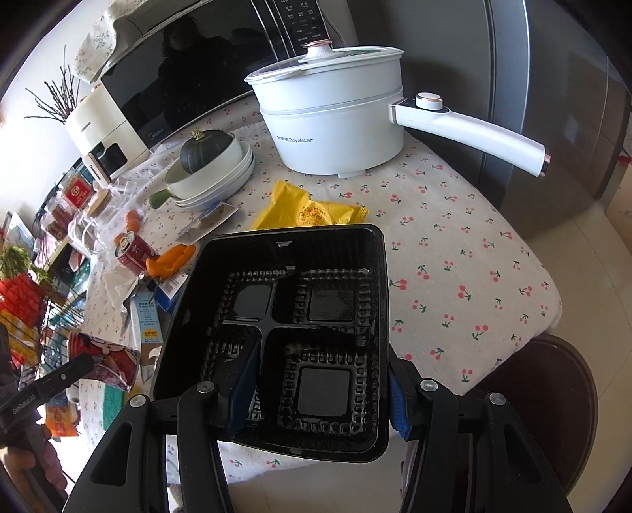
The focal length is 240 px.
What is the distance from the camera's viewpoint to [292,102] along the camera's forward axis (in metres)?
0.24

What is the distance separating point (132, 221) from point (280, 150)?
0.39 metres

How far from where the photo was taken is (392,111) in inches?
9.94

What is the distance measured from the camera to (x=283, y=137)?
0.30 meters

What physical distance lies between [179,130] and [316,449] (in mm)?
602

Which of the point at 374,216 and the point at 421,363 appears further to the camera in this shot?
the point at 374,216

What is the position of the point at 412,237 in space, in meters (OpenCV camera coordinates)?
(0.106, -0.045, 0.256)

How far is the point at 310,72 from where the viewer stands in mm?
198

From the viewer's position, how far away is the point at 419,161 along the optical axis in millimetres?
327

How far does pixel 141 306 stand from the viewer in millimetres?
258

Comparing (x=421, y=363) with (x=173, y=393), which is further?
(x=421, y=363)

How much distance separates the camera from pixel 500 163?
0.29m

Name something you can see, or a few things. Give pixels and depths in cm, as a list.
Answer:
- black compartment tray (300, 299): 13.5 cm

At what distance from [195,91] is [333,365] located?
21.20 inches

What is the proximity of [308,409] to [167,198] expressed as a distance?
43.3cm

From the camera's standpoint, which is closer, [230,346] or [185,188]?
[230,346]

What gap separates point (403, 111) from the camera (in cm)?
24.2

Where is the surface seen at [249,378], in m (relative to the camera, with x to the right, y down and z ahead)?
(-0.028, 0.042, 0.092)
